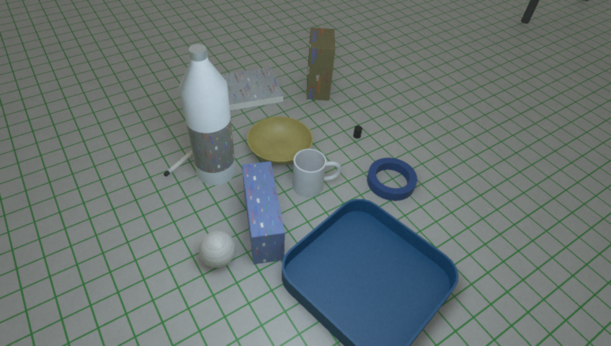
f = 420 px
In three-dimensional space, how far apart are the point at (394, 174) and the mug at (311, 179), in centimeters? Somewhere around 21.9 centimetres.
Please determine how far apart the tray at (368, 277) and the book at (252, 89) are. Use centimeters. Best guess: 59.9 centimetres.
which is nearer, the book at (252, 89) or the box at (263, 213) Pretty sure it's the box.
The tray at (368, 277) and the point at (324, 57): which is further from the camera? The point at (324, 57), by depth.
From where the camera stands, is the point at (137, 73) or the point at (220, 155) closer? That would be the point at (220, 155).
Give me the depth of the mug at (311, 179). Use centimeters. Depth: 87.2 centimetres.
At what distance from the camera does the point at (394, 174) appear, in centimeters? I'd say 97.4 centimetres.
